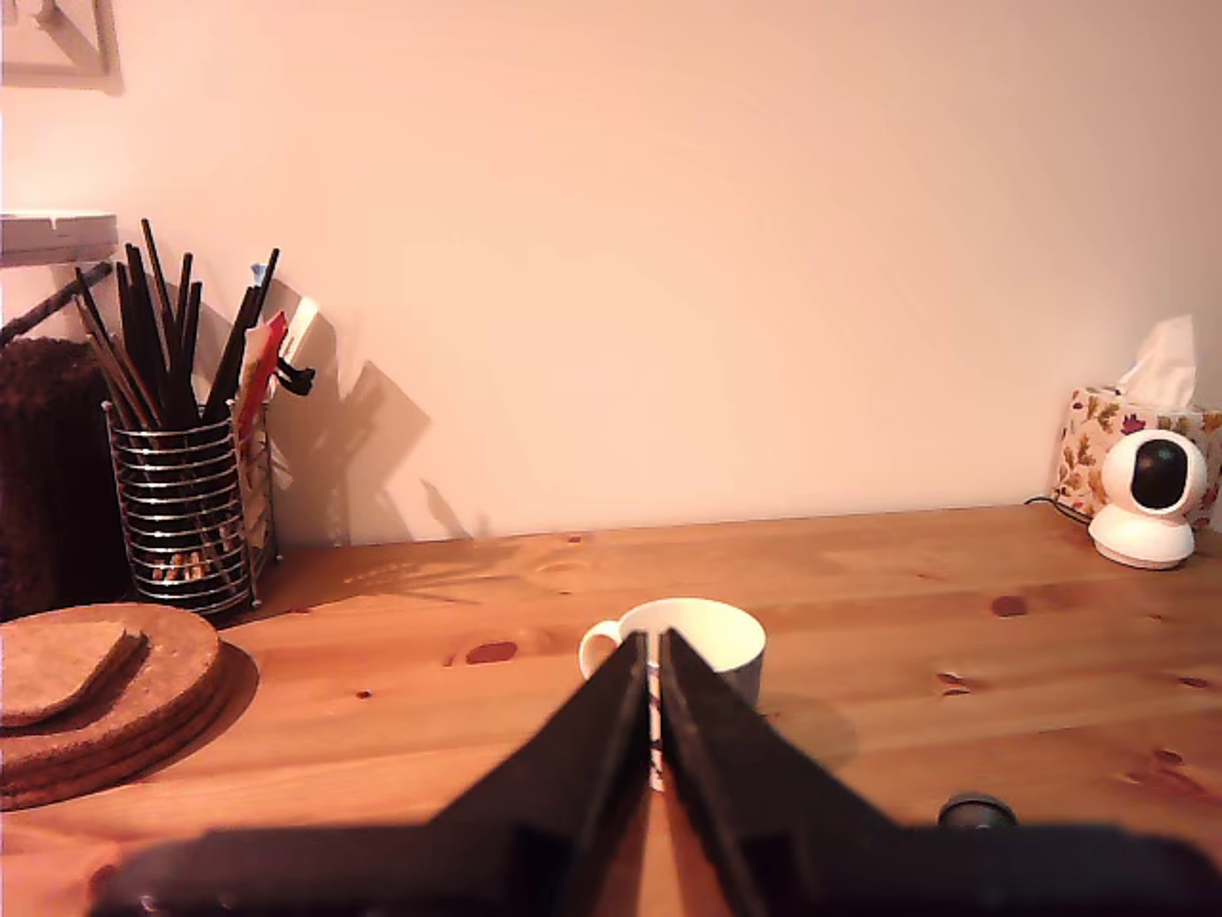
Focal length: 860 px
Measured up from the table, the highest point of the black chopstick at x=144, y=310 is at 249 mm.
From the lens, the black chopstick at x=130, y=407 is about 555 mm away.
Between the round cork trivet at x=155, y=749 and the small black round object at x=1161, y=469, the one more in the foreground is the round cork trivet.
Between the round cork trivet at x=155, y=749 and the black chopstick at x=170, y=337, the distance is 255 mm.
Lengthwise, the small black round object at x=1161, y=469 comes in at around 55 mm.
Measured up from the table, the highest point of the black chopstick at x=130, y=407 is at 221 mm.
